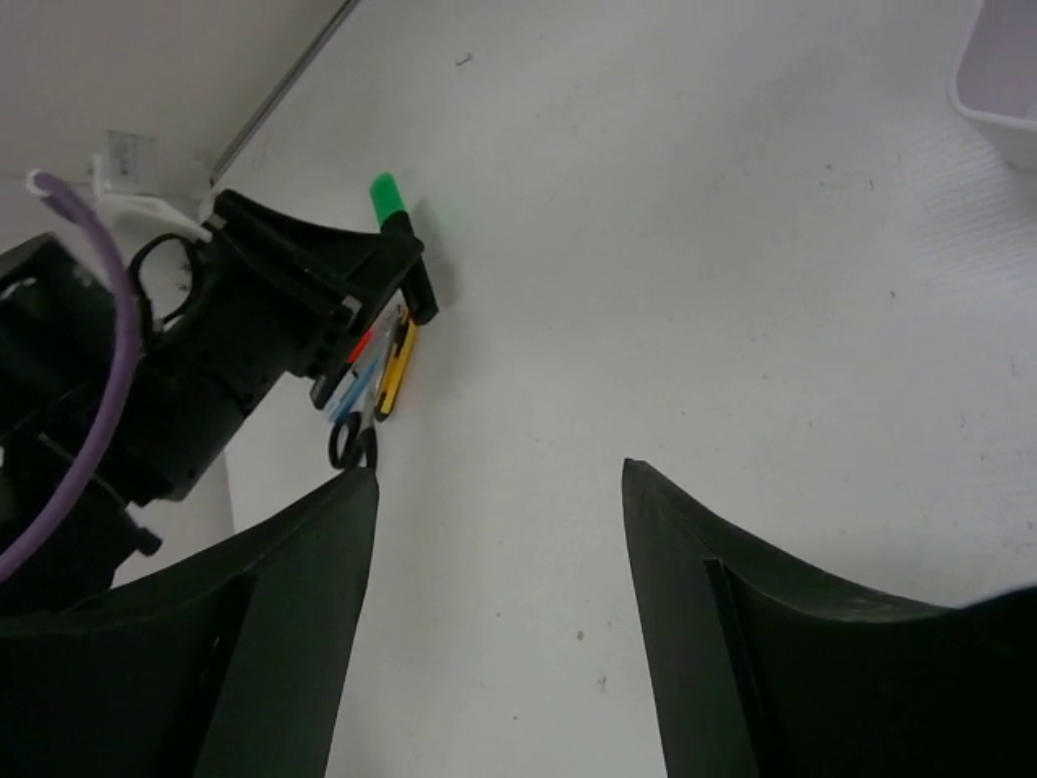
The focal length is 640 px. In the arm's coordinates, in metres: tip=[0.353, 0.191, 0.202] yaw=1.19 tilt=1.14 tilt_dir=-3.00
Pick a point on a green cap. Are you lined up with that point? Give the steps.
Green cap: pixel (386, 198)
Going straight down, the gripper lands at: (817, 445)
Gap right in the image ≈ -0.288 m
Gap up in the image ≈ 0.172 m
Image right, in the arm's axes = (cos(yaw), sin(yaw)) = (cos(1.19), sin(1.19)) = (0.372, 0.928)
Image up, in the arm's axes = (-sin(yaw), cos(yaw)) = (-0.928, 0.372)
Move = gap right · image right + gap up · image up = -0.288 · (0.372, 0.928) + 0.172 · (-0.928, 0.372) = (-0.267, -0.203) m
Goal = tip + move = (0.353, 0.191) + (-0.267, -0.203) = (0.086, -0.012) m
Length of the move = √((-0.267)² + (-0.203)²) = 0.335 m
Lined up (within 0.02 m)? 0.335 ≥ 0.02, so no
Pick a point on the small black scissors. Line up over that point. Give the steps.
Small black scissors: pixel (352, 441)
Going straight down, the gripper lands at: (817, 445)
Gap right in the image ≈ -0.372 m
Gap up in the image ≈ -0.005 m
Image right, in the arm's axes = (cos(yaw), sin(yaw)) = (cos(1.19), sin(1.19)) = (0.372, 0.928)
Image up, in the arm's axes = (-sin(yaw), cos(yaw)) = (-0.928, 0.372)
Move = gap right · image right + gap up · image up = -0.372 · (0.372, 0.928) + (-0.005) · (-0.928, 0.372) = (-0.134, -0.347) m
Goal = tip + move = (0.353, 0.191) + (-0.134, -0.347) = (0.219, -0.156) m
Length of the move = √((-0.134)² + (-0.347)²) = 0.372 m
Lined up before moving (within 0.02 m)? 0.372 ≥ 0.02, so no
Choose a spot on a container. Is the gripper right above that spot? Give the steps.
Container: pixel (1005, 81)
Going straight down, the gripper lands at: (817, 445)
Gap right in the image ≈ 0.077 m
Gap up in the image ≈ 0.109 m
Image right, in the arm's axes = (cos(yaw), sin(yaw)) = (cos(1.19), sin(1.19)) = (0.372, 0.928)
Image up, in the arm's axes = (-sin(yaw), cos(yaw)) = (-0.928, 0.372)
Move = gap right · image right + gap up · image up = 0.077 · (0.372, 0.928) + 0.109 · (-0.928, 0.372) = (-0.073, 0.112) m
Goal = tip + move = (0.353, 0.191) + (-0.073, 0.112) = (0.280, 0.303) m
Length of the move = √((-0.073)² + 0.112²) = 0.134 m
Lined up (within 0.02 m)? 0.134 ≥ 0.02, so no
